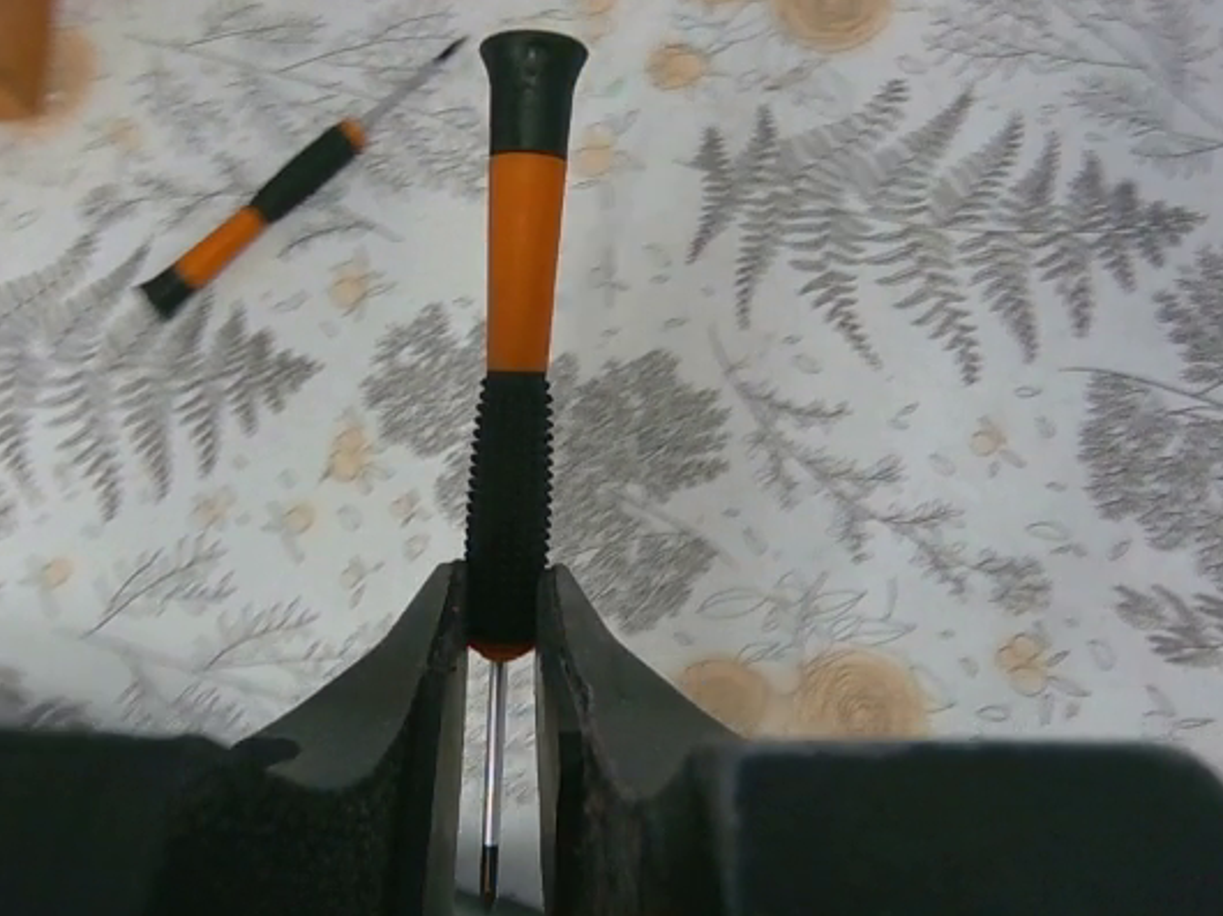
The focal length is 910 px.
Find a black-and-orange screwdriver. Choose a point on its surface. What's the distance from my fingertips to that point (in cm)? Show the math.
Where the fingertips would meet: at (502, 587), depth ≈ 14.9 cm
Black-and-orange screwdriver: at (338, 146), depth ≈ 30.8 cm
Forward = object depth - fingertip depth = 30.8 - 14.9 = 15.9 cm
Right of the fingertips ≈ -5.7 cm
Down from the fingertips ≈ -13.1 cm
Straight-line distance = sqrt(forward^2 + right^2 + down^2) = sqrt(15.9^2 + (-5.7)^2 + (-13.1)^2) = 21.4 cm
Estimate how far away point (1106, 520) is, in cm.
27.1
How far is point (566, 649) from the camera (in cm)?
10.4
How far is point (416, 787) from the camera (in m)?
0.072
